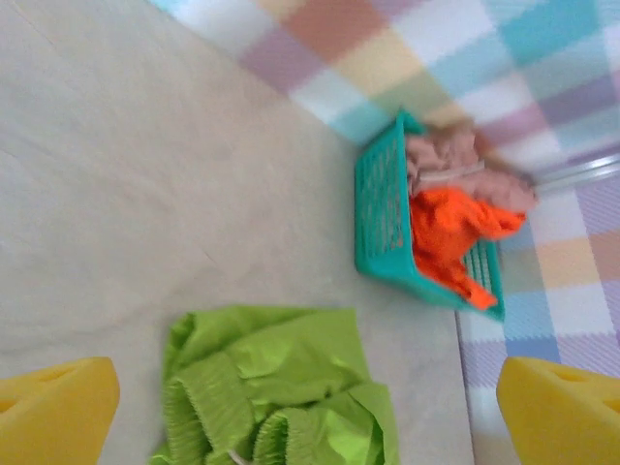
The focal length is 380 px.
**Question:** Given the spot at pixel (68, 433) and the orange shorts at pixel (445, 232), return the one farther from the camera.
**Answer:** The orange shorts at pixel (445, 232).

**Question:** How far away does the dusty pink shorts at pixel (455, 165) sit from the point where this was shot?
**Answer:** Roughly 56.3 centimetres.

**Question:** Which is farther away in this picture, the spot at pixel (529, 129) or the teal basket at pixel (383, 213)?
**Answer:** The spot at pixel (529, 129).

**Question:** Looking at this photo, would you say the spot at pixel (94, 60) is nearer to the camera than the spot at pixel (467, 31)? True or false?
**Answer:** True.

**Question:** Of the spot at pixel (326, 19) and the spot at pixel (541, 115), which is a longer way from the camera?
**Answer:** The spot at pixel (541, 115).

**Question:** how far is it the dusty pink shorts at pixel (455, 165) to the orange shorts at pixel (445, 232)
**Answer:** Roughly 10.8 centimetres.

